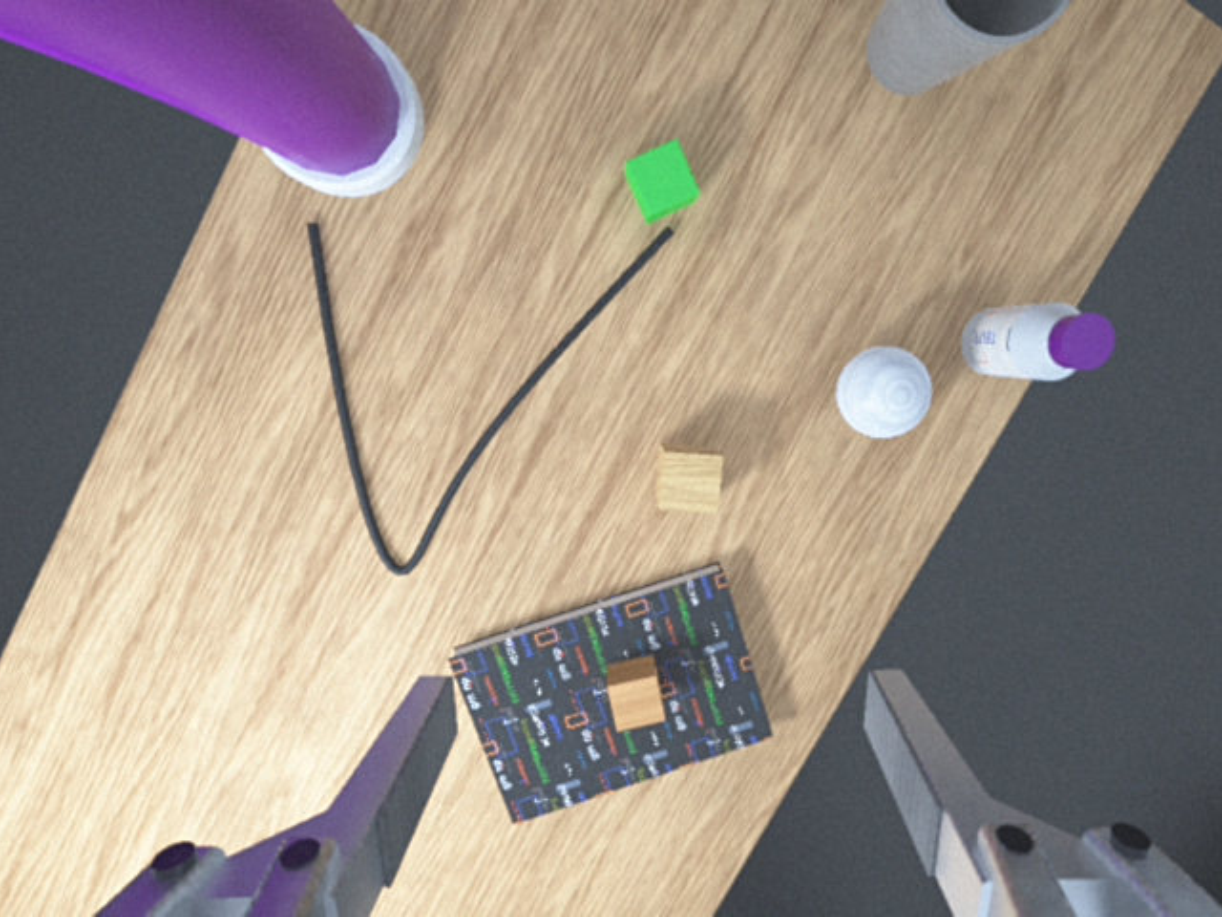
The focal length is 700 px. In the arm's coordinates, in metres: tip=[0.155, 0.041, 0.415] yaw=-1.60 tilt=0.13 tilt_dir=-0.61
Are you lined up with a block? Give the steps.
Block: at (688, 478)
Where the gripper would land: (626, 444)
Gap right in the picture ≈ 0.036 m
Gap up in the picture ≈ -0.016 m
Picture right, in the arm's axes = (cos(yaw), sin(yaw)) = (cos(-1.60), sin(-1.60)) = (-0.029, -1.000)
Picture up, in the arm's axes = (-sin(yaw), cos(yaw)) = (1.000, -0.029)
Move = gap right * picture right + gap up * picture up = 0.036 * (-0.029, -1.000) + (-0.016) * (1.000, -0.029) = (-0.017, -0.036) m
Target = tip + move = (0.155, 0.041) + (-0.017, -0.036) = (0.138, 0.005) m
Length of the move = sqrt((-0.017)^2 + (-0.036)^2) = 0.040 m
Lined up (within 0.02 m)? 0.040 >= 0.02, so no
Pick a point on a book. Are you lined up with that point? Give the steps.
Book: at (566, 703)
Where the gripper would land: (626, 444)
Gap right in the picture ≈ -0.041 m
Gap up in the picture ≈ -0.169 m
Picture right, in the arm's axes = (cos(yaw), sin(yaw)) = (cos(-1.60), sin(-1.60)) = (-0.029, -1.000)
Picture up, in the arm's axes = (-sin(yaw), cos(yaw)) = (1.000, -0.029)
Move = gap right * picture right + gap up * picture up = -0.041 * (-0.029, -1.000) + (-0.169) * (1.000, -0.029) = (-0.168, 0.046) m
Target = tip + move = (0.155, 0.041) + (-0.168, 0.046) = (-0.013, 0.087) m
Length of the move = sqrt((-0.168)^2 + 0.046^2) = 0.174 m
Lined up (within 0.02 m)? 0.174 >= 0.02, so no
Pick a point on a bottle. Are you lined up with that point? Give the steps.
Bottle: at (1035, 341)
Where the gripper would land: (626, 444)
Gap right in the picture ≈ 0.227 m
Gap up in the picture ≈ 0.068 m
Picture right, in the arm's axes = (cos(yaw), sin(yaw)) = (cos(-1.60), sin(-1.60)) = (-0.029, -1.000)
Picture up, in the arm's axes = (-sin(yaw), cos(yaw)) = (1.000, -0.029)
Move = gap right * picture right + gap up * picture up = 0.227 * (-0.029, -1.000) + 0.068 * (1.000, -0.029) = (0.061, -0.229) m
Target = tip + move = (0.155, 0.041) + (0.061, -0.229) = (0.216, -0.188) m
Length of the move = sqrt(0.061^2 + (-0.229)^2) = 0.237 m
Lined up (within 0.02 m)? 0.237 >= 0.02, so no
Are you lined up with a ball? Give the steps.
Ball: at (884, 392)
Where the gripper would land: (626, 444)
Gap right in the picture ≈ 0.150 m
Gap up in the picture ≈ 0.037 m
Picture right, in the arm's axes = (cos(yaw), sin(yaw)) = (cos(-1.60), sin(-1.60)) = (-0.029, -1.000)
Picture up, in the arm's axes = (-sin(yaw), cos(yaw)) = (1.000, -0.029)
Move = gap right * picture right + gap up * picture up = 0.150 * (-0.029, -1.000) + 0.037 * (1.000, -0.029) = (0.033, -0.151) m
Target = tip + move = (0.155, 0.041) + (0.033, -0.151) = (0.188, -0.110) m
Length of the move = sqrt(0.033^2 + (-0.151)^2) = 0.155 m
Lined up (within 0.02 m)? 0.155 >= 0.02, so no
